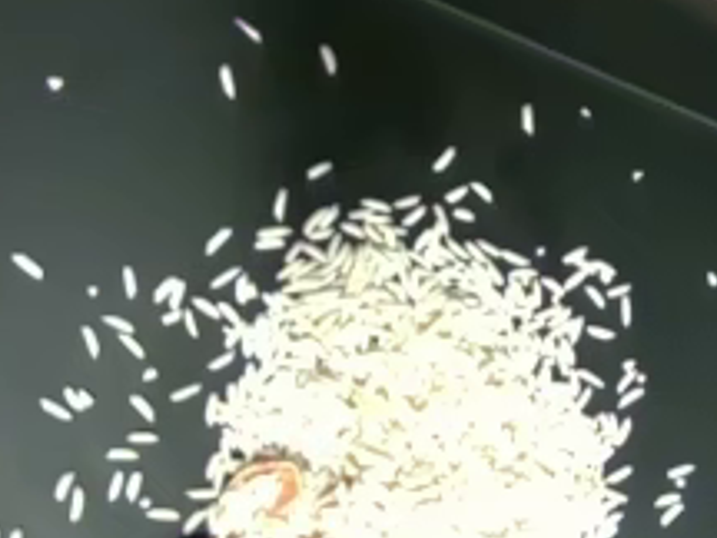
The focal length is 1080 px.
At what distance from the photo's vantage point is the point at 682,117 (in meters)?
0.242

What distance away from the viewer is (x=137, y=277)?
231mm

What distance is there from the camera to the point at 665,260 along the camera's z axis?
24.3cm

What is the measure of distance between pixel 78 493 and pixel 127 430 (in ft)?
0.052

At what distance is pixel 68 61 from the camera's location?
8.96 inches

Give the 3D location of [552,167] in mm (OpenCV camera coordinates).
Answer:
(44, -23, 239)

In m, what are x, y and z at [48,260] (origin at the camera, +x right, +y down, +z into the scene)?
(-0.060, -0.002, 0.229)

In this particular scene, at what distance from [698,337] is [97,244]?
0.134 metres

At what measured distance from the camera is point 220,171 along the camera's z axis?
0.232 m

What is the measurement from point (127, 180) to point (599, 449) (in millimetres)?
118

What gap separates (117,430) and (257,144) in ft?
0.213

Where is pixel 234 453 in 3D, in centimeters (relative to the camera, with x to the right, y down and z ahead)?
(-2.5, 3.9, 23.4)

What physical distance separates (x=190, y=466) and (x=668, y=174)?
4.85 inches

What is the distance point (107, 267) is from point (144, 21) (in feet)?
0.164

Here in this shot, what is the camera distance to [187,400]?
9.18 inches

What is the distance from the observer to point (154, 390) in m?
0.233

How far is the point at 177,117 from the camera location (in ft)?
0.756

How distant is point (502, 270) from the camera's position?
239 mm
